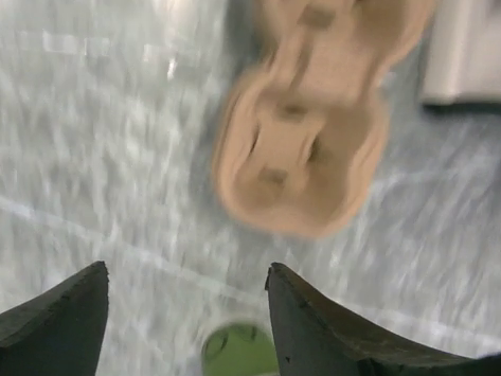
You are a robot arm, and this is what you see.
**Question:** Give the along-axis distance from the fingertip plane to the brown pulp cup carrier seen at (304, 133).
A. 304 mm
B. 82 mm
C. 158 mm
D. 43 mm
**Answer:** C. 158 mm

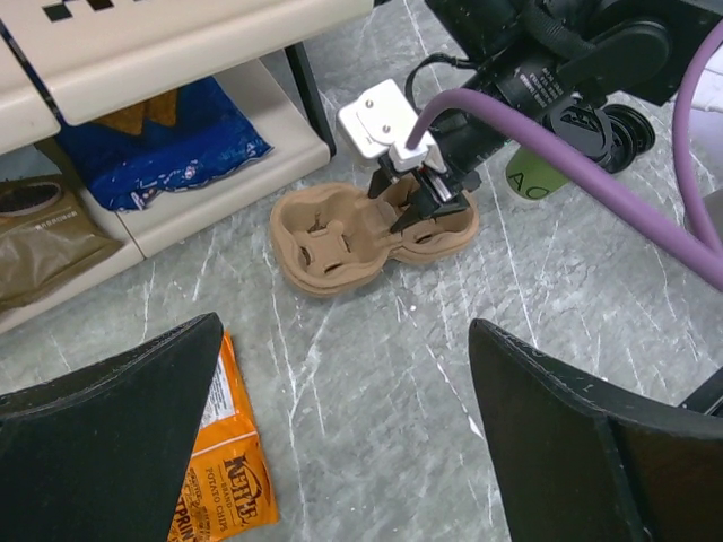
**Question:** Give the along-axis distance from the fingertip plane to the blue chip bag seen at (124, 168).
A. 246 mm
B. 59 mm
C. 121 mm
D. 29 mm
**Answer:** A. 246 mm

